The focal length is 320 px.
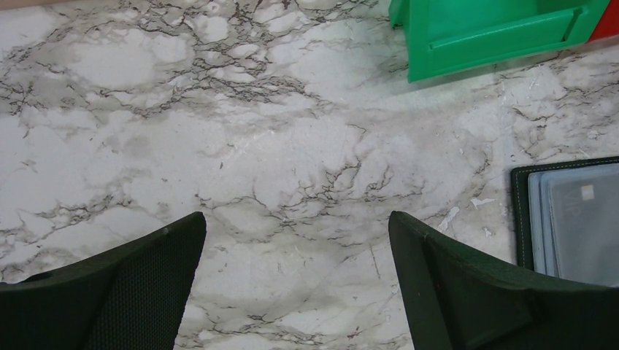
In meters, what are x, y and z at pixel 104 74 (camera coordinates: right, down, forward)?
(-0.188, -0.094, 0.283)

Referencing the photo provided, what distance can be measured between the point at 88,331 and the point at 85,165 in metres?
0.278

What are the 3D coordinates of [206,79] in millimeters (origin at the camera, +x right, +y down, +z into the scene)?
(-92, -86, 274)

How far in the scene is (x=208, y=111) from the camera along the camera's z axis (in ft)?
0.904

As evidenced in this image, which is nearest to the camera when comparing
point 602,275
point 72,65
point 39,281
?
point 39,281

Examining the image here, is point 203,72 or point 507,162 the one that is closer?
point 507,162

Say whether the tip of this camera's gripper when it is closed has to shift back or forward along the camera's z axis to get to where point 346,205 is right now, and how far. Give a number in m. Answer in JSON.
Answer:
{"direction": "forward", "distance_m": 0.120}

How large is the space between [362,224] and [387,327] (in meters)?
0.093

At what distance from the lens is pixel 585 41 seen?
8.36 inches

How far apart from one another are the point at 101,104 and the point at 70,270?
0.851ft

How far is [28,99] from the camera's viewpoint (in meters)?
0.293

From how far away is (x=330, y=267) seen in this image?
275 mm

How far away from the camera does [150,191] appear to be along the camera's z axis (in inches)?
11.30

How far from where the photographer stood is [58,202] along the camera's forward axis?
0.977 feet

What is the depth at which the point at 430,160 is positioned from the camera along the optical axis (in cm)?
25.9

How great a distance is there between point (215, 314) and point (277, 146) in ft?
0.541

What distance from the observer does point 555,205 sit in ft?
0.787

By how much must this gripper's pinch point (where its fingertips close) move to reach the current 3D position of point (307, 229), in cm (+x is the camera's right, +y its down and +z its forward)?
(0.3, 2.5, 12.5)

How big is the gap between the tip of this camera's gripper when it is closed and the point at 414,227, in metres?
0.055

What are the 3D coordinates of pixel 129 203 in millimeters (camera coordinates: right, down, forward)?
(-169, 23, 290)

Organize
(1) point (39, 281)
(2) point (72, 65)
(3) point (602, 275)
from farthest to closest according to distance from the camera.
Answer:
(2) point (72, 65) > (3) point (602, 275) > (1) point (39, 281)

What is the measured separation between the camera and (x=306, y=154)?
0.269 meters

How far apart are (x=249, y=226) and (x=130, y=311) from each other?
19.4 cm

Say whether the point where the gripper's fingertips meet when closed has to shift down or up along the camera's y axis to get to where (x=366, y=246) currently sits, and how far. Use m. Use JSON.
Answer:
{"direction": "down", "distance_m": 0.039}

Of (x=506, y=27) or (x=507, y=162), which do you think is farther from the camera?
(x=507, y=162)

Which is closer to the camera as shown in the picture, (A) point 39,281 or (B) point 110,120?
(A) point 39,281

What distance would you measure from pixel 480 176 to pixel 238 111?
209 millimetres
